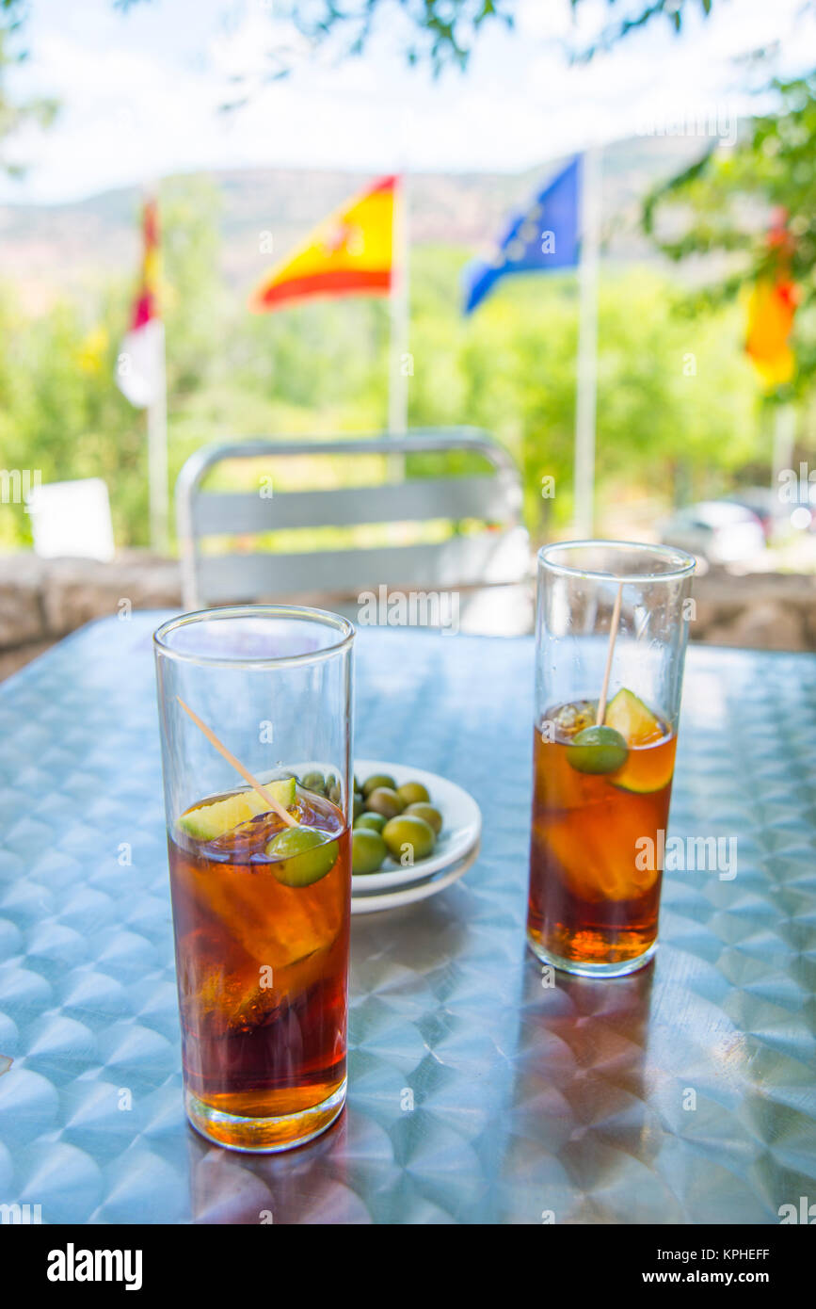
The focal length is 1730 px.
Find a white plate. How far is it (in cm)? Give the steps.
Pixel: (446, 839)
Edge pixels: (405, 885), (442, 778)
Size in pixels = √((442 - 405)² + (885 - 778)²) = 113 px
True size ≈ 4.2 cm
Depth = focal length · true size / size in pixels = 1730 · 4.2 / 113 = 64.3 cm
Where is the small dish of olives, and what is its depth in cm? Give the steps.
Pixel: (407, 825)
Edge pixels: (352, 860), (466, 791)
Size in pixels = √((466 - 352)² + (860 - 791)²) = 133 px
True size ≈ 4.8 cm
Depth = focal length · true size / size in pixels = 1730 · 4.8 / 133 = 62.4 cm
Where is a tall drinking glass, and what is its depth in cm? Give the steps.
Pixel: (261, 864)
Edge pixels: (252, 609), (268, 1151)
Size in pixels = √((268 - 252)² + (1151 - 609)²) = 542 px
True size ≈ 15.6 cm
Depth = focal length · true size / size in pixels = 1730 · 15.6 / 542 = 49.8 cm
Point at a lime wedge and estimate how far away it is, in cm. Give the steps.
Pixel: (234, 811)
Edge pixels: (182, 830), (293, 787)
Size in pixels = √((293 - 182)² + (830 - 787)²) = 119 px
True size ≈ 3.4 cm
Depth = focal length · true size / size in pixels = 1730 · 3.4 / 119 = 49.4 cm
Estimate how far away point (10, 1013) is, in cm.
55.8
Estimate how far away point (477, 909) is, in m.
0.622
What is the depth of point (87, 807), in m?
0.700
